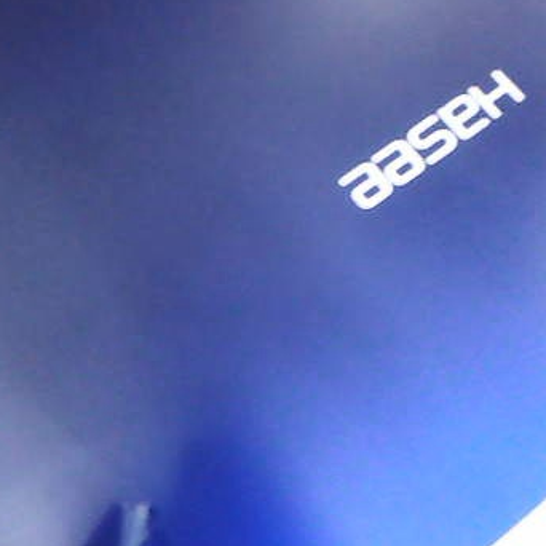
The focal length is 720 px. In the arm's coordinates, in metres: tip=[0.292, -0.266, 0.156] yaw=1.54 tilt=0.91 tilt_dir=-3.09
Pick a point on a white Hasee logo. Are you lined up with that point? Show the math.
White Hasee logo: at (430, 142)
Where the gripper would land if lowered vertically: (180, 519)
Gap right in the image ≈ 0.056 m
Gap up in the image ≈ 0.082 m
Image right, in the arm's axes = (cos(yaw), sin(yaw)) = (cos(1.54), sin(1.54)) = (0.031, 1.000)
Image up, in the arm's axes = (-sin(yaw), cos(yaw)) = (-1.000, 0.031)
Move = gap right × image right + gap up × image up = 0.056 × (0.031, 1.000) + 0.082 × (-1.000, 0.031) = (-0.080, 0.059) m
Goal = tip + move = (0.292, -0.266) + (-0.080, 0.059) = (0.212, -0.207) m
Distance to move = √((-0.080)² + 0.059²) = 0.099 m
Lined up (within 0.02 m)? 0.099 ≥ 0.02, so no
